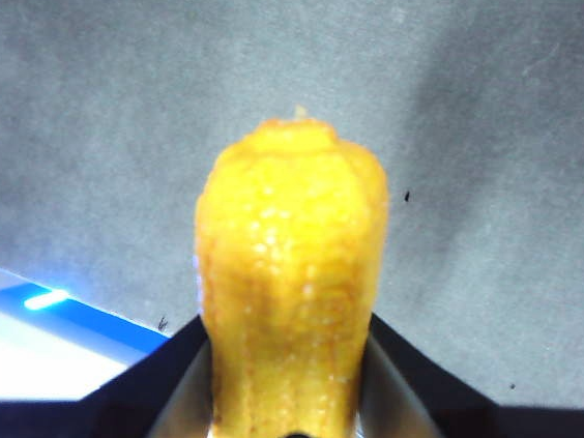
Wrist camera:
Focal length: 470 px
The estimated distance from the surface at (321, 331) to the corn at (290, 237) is 22 mm.
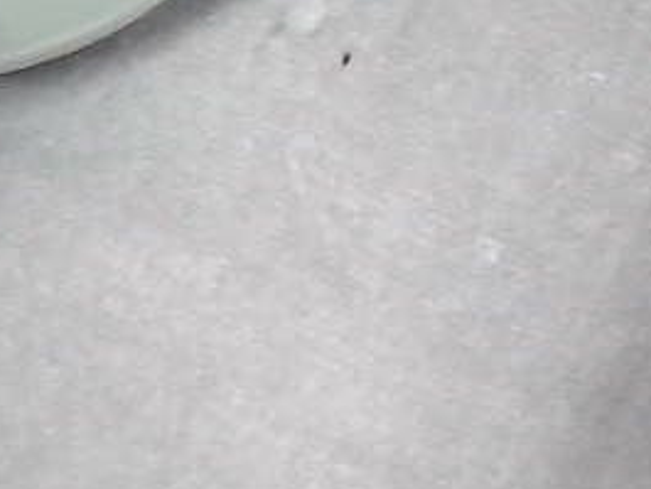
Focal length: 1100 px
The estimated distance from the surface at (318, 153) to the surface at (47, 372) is 109 mm.
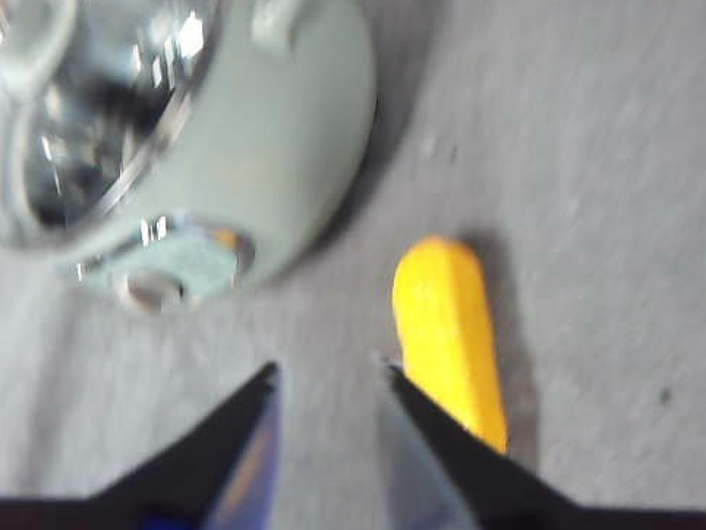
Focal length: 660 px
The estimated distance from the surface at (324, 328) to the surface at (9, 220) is 193 mm.
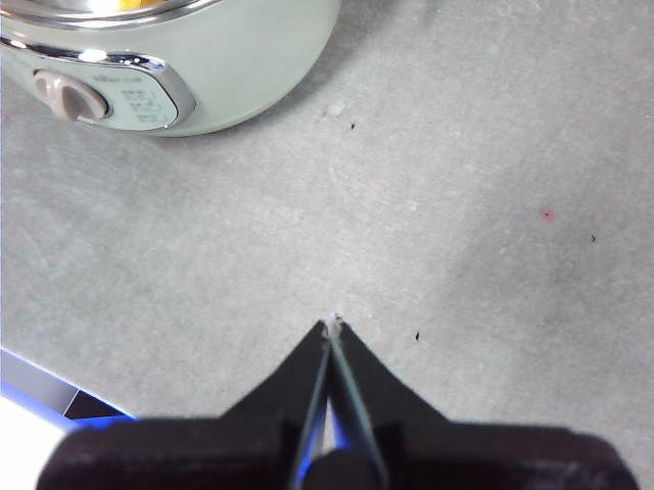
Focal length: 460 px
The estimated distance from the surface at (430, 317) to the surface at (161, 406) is 194 mm.
